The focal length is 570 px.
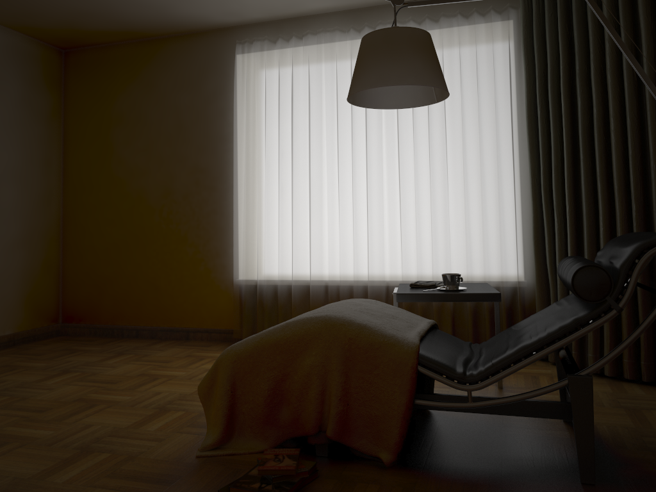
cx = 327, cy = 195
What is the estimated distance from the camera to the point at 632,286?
72.0 inches

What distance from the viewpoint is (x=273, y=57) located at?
4312 millimetres

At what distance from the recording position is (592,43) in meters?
3.17

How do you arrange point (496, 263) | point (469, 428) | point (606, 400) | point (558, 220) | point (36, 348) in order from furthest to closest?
point (36, 348), point (496, 263), point (558, 220), point (606, 400), point (469, 428)

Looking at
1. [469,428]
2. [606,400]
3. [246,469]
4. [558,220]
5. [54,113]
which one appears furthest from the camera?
[54,113]

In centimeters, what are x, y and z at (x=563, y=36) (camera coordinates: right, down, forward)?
(139, -93, 334)

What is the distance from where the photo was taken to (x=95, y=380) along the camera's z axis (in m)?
3.27

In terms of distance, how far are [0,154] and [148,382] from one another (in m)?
2.32

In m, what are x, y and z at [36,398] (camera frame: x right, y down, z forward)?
(-1.51, 1.05, 2.93)

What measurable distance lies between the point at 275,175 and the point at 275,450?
2513 millimetres

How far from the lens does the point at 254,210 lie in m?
4.27

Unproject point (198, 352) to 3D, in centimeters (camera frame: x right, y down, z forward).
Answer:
(-91, 111, 397)

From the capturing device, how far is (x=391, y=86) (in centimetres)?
271

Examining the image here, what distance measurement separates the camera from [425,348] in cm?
213

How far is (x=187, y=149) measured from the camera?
179 inches

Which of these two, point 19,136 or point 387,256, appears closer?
point 387,256

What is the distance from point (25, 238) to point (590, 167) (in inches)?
163

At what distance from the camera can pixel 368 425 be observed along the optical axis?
2031 millimetres

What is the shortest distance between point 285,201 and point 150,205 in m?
1.22

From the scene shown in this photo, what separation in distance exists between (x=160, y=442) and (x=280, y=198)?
84.9 inches

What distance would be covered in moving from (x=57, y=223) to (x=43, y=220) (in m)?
0.16

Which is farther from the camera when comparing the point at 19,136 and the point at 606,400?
the point at 19,136
